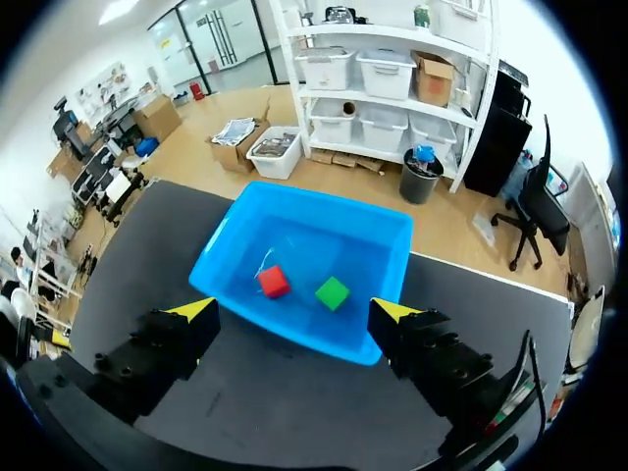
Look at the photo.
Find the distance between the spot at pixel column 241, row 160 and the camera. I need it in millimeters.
It's about 1440 mm away.

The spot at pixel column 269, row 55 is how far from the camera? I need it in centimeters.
Roughly 227.3 cm.

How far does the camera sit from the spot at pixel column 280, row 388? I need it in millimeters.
197 mm, roughly.

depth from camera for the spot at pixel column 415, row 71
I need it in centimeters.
It's about 74.6 cm away.

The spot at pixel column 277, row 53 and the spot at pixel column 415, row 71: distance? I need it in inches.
~101.9 in

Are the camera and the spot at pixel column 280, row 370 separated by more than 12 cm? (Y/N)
Y

